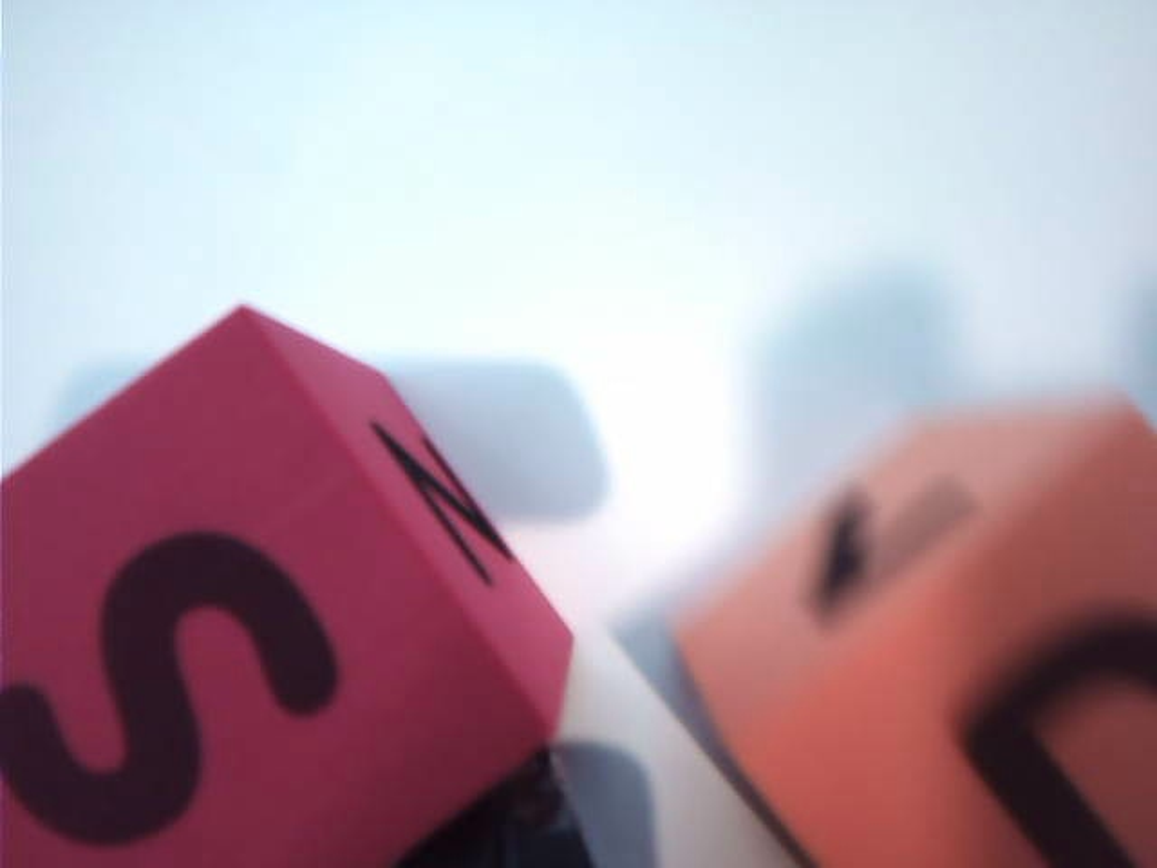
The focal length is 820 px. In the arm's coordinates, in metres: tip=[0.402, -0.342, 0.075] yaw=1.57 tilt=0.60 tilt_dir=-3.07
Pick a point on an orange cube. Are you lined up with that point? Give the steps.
Orange cube: at (940, 633)
Spot straight below the gripper: (540, 705)
Error right in the picture ≈ 0.040 m
Error up in the picture ≈ 0.020 m
Picture right, in the arm's axes = (cos(yaw), sin(yaw)) = (cos(1.57), sin(1.57)) = (0.001, 1.000)
Picture up, in the arm's axes = (-sin(yaw), cos(yaw)) = (-1.000, 0.001)
Move = error right * picture right + error up * picture up = 0.040 * (0.001, 1.000) + 0.020 * (-1.000, 0.001) = (-0.020, 0.040) m
Target = tip + move = (0.402, -0.342) + (-0.020, 0.040) = (0.382, -0.302) m
Length of the move = sqrt((-0.020)^2 + 0.040^2) = 0.045 m
Lined up (within 0.02 m)? 0.045 >= 0.02, so no
